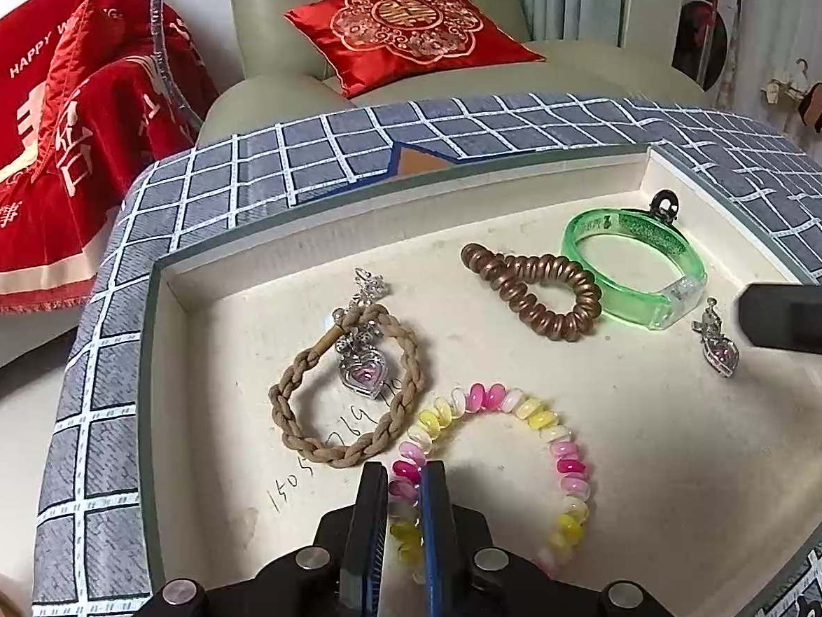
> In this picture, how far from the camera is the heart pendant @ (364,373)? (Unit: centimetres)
15.7 cm
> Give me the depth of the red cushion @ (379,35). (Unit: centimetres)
64.8 cm
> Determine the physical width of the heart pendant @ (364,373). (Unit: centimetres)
1.9 cm
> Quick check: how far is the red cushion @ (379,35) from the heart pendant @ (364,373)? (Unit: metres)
0.799 m
